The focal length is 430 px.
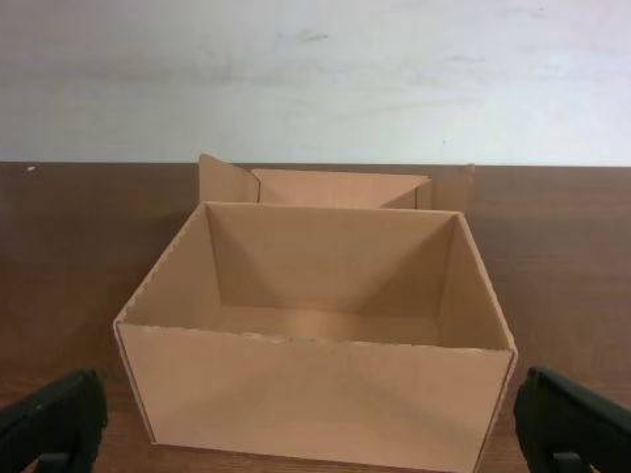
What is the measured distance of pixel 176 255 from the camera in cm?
27.1

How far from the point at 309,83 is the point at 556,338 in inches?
16.67

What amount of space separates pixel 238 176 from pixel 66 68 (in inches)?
14.07

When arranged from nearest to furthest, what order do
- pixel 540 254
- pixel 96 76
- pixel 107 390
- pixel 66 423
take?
pixel 66 423
pixel 107 390
pixel 540 254
pixel 96 76

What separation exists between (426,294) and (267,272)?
0.130m

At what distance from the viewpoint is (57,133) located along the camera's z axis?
2.082 ft

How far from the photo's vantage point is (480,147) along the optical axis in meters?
0.610

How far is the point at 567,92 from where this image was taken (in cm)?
56.1

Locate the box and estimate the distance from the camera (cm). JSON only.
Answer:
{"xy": [317, 382], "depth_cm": 21.7}

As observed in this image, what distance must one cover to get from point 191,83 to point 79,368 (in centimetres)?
40.6

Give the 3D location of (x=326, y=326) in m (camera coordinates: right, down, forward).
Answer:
(0.009, 0.074, 0.351)

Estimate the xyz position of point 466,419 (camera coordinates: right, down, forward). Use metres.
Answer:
(0.078, 0.095, 0.219)

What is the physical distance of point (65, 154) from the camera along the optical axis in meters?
0.653

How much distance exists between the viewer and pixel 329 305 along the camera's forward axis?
0.361 meters

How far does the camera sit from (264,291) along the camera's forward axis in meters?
0.360

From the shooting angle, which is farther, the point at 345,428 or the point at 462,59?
the point at 462,59

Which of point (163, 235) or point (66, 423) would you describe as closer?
point (66, 423)

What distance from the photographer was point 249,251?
339 millimetres
